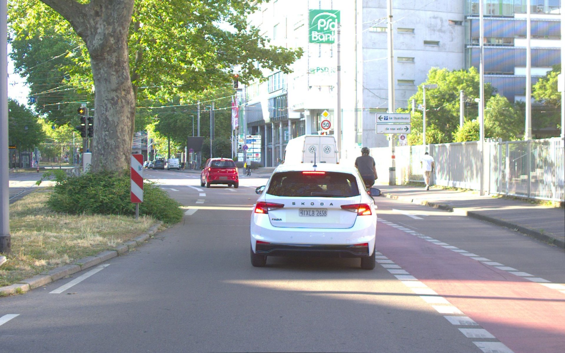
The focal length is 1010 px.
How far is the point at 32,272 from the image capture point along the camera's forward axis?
471 inches

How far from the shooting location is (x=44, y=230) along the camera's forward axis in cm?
1802

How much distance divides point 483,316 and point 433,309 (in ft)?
1.71

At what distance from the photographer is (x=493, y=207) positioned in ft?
97.1

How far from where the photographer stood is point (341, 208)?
12943mm

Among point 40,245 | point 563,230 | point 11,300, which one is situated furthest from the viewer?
point 563,230

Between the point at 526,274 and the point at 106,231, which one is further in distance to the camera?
the point at 106,231

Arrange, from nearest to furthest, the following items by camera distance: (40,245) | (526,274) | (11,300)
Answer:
(11,300) → (526,274) → (40,245)

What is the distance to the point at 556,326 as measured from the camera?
9471mm

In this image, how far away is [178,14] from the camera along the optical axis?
1199 inches

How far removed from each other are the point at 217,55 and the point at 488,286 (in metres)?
17.5

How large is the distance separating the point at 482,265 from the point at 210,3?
2252cm

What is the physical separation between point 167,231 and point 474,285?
8.63 m

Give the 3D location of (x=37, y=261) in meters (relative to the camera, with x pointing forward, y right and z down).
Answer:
(13.08, -3.16, 1.15)

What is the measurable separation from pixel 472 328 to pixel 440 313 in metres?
0.88

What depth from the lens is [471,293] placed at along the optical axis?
11604mm

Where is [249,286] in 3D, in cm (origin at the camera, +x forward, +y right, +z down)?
(1199, -37, 134)

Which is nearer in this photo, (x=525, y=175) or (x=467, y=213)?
(x=467, y=213)

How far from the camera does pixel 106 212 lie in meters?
21.8

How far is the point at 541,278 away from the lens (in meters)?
13.6

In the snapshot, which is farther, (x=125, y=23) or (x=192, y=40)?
(x=192, y=40)

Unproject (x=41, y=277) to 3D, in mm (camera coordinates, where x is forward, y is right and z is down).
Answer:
(11623, -2752, 1201)

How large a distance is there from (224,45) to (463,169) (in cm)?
1385
